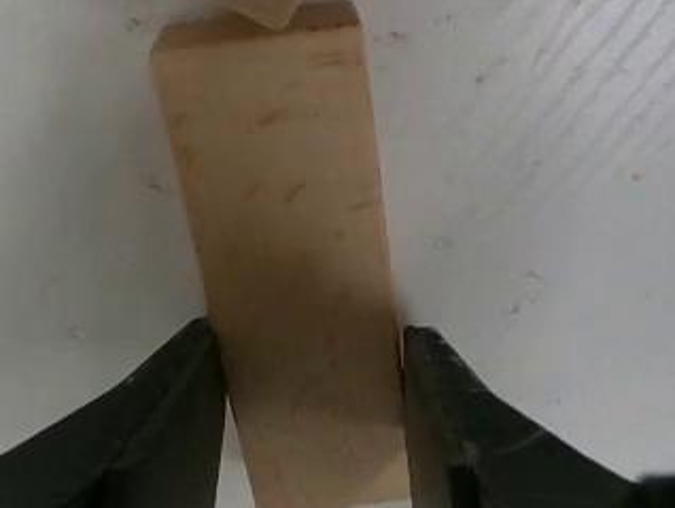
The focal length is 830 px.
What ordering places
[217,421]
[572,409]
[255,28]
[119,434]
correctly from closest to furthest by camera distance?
[119,434] → [255,28] → [217,421] → [572,409]

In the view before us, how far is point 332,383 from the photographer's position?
0.139m

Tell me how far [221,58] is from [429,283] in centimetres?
5.8

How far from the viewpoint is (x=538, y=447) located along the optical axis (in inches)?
3.45

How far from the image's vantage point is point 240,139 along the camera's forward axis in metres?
0.118

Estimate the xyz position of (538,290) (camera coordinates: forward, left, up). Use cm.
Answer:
(15.1, -3.6, -0.7)

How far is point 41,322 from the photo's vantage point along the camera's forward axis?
0.481 ft

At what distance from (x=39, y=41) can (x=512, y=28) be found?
0.071 metres

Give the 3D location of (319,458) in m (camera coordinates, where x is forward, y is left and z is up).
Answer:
(0.146, 0.003, -0.036)

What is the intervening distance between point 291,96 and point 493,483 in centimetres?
6.1

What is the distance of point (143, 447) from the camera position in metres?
0.089

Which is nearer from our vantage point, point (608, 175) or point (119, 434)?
point (119, 434)

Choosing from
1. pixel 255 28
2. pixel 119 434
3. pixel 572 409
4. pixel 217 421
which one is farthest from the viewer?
pixel 572 409

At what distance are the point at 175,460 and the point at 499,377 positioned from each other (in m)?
0.077

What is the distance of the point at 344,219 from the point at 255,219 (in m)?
0.013

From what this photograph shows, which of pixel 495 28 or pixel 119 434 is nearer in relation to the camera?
pixel 119 434

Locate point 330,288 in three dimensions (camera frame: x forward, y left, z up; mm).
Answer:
(130, 1, -5)

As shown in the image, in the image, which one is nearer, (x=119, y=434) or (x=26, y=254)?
(x=119, y=434)

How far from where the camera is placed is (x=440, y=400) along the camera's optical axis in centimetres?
10.3

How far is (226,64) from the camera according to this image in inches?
4.42

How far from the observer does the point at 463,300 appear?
5.92 inches

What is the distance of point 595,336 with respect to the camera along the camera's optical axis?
6.15 inches

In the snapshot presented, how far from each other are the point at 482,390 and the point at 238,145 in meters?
0.048
